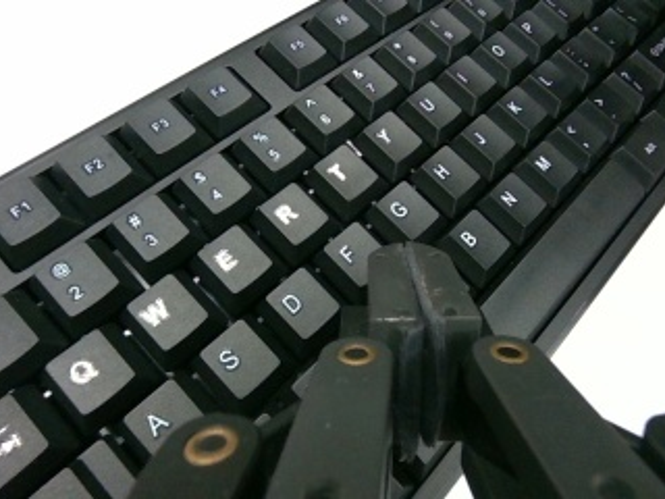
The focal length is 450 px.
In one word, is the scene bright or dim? Bright
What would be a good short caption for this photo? A dark robotic gripper is held over a black computer keyboard with white lettering.
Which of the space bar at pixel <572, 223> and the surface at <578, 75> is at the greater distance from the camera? The surface at <578, 75>.
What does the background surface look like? A plain white surface
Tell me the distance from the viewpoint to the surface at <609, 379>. 12.8 cm.
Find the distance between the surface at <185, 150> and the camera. 12.0 cm.
